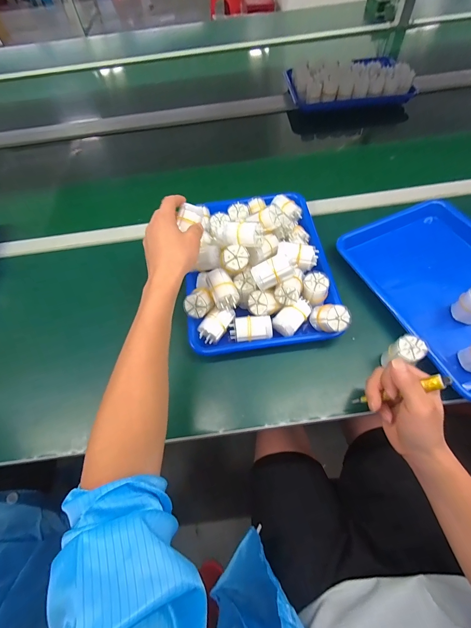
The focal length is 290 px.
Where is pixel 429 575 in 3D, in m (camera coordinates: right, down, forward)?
(0.261, 0.350, 0.394)

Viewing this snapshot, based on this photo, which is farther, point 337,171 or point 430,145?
point 337,171

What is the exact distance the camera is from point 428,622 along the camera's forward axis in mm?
348

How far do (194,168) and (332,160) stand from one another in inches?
18.20

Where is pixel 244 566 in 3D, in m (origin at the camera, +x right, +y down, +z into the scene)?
(0.014, 0.390, 0.454)

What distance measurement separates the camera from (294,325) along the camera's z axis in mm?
453

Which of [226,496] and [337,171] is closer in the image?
[337,171]

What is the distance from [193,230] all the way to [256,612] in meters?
0.48

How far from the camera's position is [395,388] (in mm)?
349

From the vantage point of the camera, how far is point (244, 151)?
3.268ft

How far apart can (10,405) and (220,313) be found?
20.15 inches

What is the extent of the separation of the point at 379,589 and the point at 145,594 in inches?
13.51

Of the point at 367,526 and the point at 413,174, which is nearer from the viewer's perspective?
the point at 367,526

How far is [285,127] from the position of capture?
3.009 feet

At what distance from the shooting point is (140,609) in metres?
0.19

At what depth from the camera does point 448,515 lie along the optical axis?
13.37 inches

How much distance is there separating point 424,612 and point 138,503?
0.38m

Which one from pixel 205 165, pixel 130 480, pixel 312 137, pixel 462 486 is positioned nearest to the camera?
pixel 130 480

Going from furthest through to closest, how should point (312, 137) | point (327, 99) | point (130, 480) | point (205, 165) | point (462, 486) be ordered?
1. point (205, 165)
2. point (312, 137)
3. point (327, 99)
4. point (462, 486)
5. point (130, 480)

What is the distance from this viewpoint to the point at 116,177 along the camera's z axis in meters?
0.96

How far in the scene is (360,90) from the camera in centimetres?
79.2

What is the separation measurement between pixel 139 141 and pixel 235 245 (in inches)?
28.67

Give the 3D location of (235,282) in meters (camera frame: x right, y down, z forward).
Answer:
(0.000, -0.050, 0.467)
